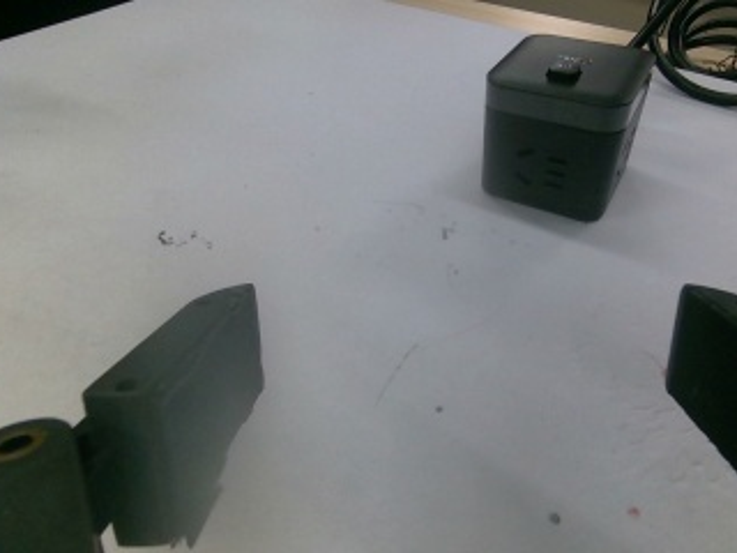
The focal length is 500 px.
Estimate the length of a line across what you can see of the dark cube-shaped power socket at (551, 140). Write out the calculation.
Physical size ~ 7.6 cm
Endpoints: (533, 205), (579, 40)
Size in pixels = sqrt((579 - 533)**2 + (205 - 40)**2) = 171 px
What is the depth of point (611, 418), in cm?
15.7
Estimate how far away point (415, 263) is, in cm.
21.1
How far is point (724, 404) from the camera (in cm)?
8.2
